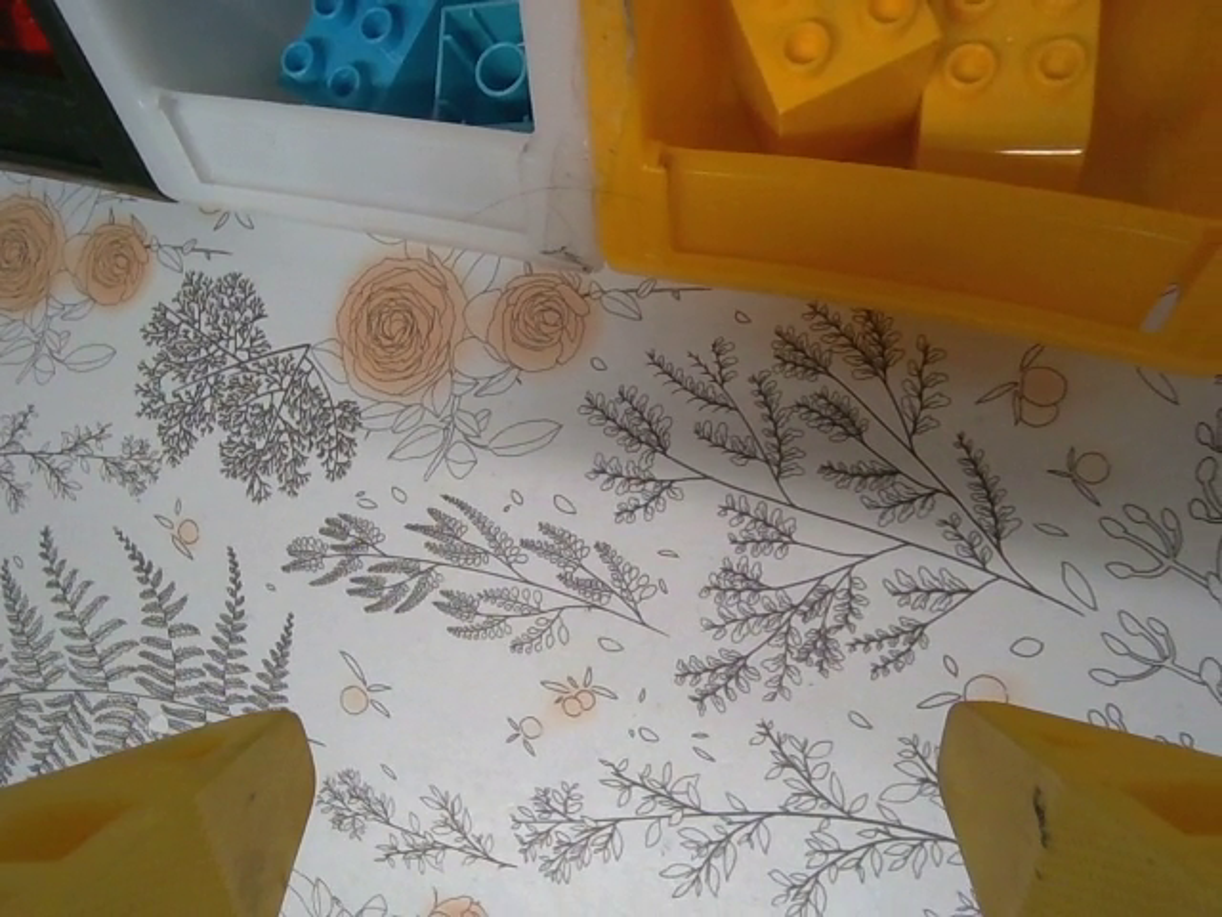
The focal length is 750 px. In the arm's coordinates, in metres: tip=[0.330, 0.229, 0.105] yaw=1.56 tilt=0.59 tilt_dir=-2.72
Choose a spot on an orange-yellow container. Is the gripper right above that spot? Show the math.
Orange-yellow container: at (879, 239)
Spot straight below the gripper: (724, 638)
Offset right in the image ≈ 0.037 m
Offset up in the image ≈ 0.079 m
Image right, in the arm's axes = (cos(yaw), sin(yaw)) = (cos(1.56), sin(1.56)) = (0.011, 1.000)
Image up, in the arm's axes = (-sin(yaw), cos(yaw)) = (-1.000, 0.011)
Move = offset right × image right + offset up × image up = 0.037 × (0.011, 1.000) + 0.079 × (-1.000, 0.011) = (-0.079, 0.038) m
New position = tip + move = (0.330, 0.229) + (-0.079, 0.038) = (0.251, 0.267) m
Distance to move = √((-0.079)² + 0.038²) = 0.088 m
Lined up (within 0.02 m)? 0.088 ≥ 0.02, so no
